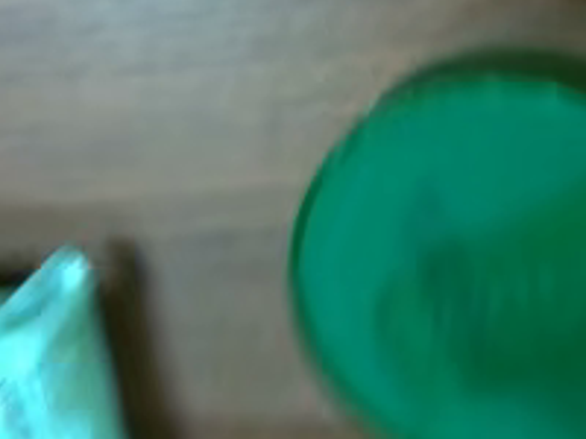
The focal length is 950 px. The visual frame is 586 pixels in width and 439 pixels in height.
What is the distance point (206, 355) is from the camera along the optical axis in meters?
0.27

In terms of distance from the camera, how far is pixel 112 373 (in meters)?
0.28

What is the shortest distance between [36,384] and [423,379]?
0.14 metres

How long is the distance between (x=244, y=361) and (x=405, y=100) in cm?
14.5

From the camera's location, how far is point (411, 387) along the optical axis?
146 millimetres

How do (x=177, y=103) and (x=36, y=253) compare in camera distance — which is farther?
(x=36, y=253)

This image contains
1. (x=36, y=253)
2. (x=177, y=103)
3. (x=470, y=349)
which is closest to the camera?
(x=470, y=349)

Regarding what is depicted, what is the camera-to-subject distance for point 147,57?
0.24m

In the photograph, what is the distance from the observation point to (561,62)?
0.13 metres

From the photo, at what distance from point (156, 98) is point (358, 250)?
0.12 meters

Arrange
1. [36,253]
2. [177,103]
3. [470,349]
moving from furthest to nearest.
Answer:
[36,253]
[177,103]
[470,349]

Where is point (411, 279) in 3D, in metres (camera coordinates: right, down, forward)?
(0.018, 0.009, 0.138)

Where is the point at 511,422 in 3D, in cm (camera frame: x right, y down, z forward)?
(3.3, 3.1, 14.2)

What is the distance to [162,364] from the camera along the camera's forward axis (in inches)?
10.67

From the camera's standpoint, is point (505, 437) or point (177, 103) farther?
point (177, 103)

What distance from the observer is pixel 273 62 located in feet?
0.75

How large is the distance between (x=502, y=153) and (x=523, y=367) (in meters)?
0.03

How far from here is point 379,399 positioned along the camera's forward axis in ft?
0.49

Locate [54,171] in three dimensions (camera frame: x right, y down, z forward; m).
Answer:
(-0.059, -0.012, 0.261)

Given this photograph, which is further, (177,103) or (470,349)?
(177,103)

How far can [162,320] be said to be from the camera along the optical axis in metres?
0.27
